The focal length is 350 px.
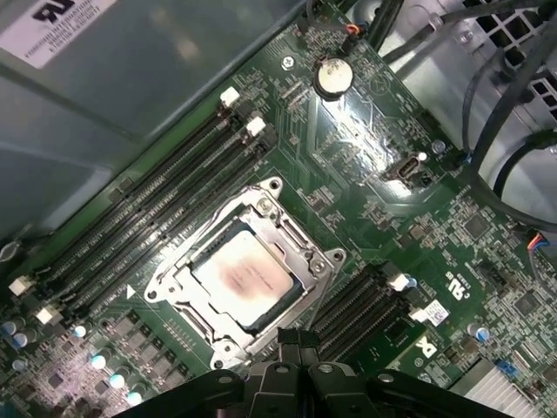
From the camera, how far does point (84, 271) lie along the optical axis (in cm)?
19.6

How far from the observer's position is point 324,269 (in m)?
0.20

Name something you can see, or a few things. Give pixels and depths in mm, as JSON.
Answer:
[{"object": "socket", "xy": [300, 233], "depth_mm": 198}, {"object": "cpu", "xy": [242, 279], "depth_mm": 194}, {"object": "green motherboard", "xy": [374, 183], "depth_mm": 204}, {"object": "round coin battery", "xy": [331, 76], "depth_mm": 195}]

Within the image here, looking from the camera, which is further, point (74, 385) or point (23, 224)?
point (74, 385)

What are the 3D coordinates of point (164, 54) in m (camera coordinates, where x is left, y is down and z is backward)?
(0.045, -0.062, -0.134)

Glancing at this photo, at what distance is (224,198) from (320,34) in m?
0.11

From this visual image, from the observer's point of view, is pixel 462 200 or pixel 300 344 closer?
pixel 300 344

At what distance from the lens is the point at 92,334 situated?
7.82 inches

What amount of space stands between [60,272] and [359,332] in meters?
0.18

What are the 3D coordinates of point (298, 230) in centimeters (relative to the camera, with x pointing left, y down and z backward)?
(-1.2, 1.0, -19.8)

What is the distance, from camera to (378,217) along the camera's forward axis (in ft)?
0.67

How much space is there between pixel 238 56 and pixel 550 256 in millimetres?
234

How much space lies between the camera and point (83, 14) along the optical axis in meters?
0.09

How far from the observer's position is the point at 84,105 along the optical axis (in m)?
0.12

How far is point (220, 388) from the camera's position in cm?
10.1

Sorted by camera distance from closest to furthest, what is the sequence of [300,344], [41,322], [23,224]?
[300,344]
[23,224]
[41,322]

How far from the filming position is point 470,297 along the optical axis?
0.21 metres

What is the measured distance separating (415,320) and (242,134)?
0.14 meters
